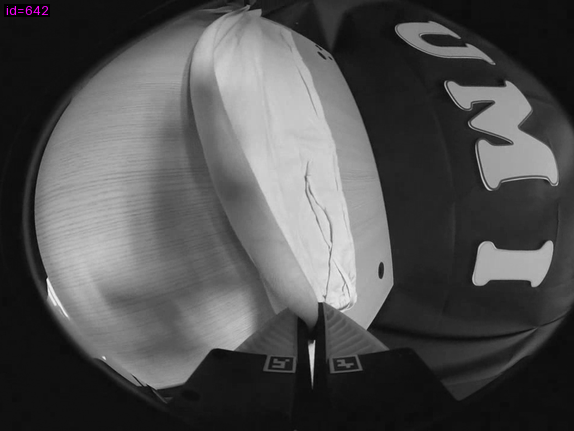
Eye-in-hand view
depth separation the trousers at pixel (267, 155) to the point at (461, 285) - 16.2 cm
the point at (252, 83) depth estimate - 20.1 cm
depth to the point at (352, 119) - 49.5 cm
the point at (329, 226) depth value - 30.7 cm
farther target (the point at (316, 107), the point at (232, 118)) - The point at (316, 107)
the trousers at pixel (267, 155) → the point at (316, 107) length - 22.2 cm
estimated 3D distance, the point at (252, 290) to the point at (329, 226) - 17.6 cm
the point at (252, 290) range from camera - 18.4 cm
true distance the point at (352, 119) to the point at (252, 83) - 40.6 cm
